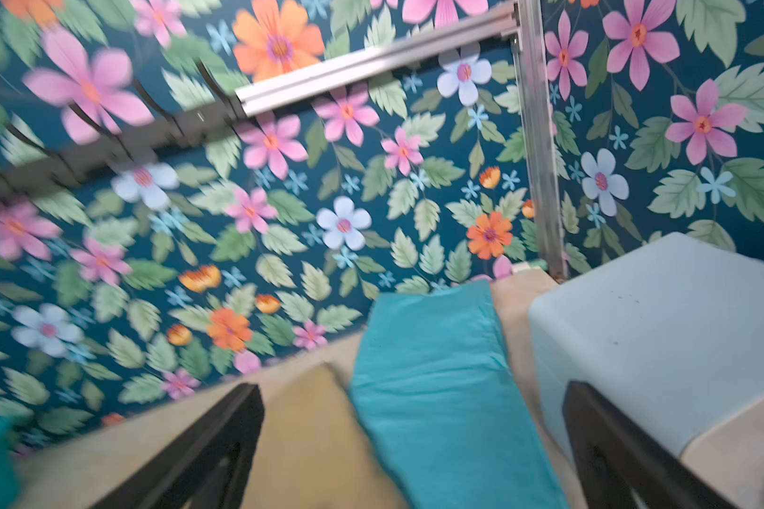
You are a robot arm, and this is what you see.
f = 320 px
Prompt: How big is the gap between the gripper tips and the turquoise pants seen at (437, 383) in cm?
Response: 31.1

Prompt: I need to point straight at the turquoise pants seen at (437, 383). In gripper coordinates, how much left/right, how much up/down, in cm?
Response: right by 4.4 and down by 24.0

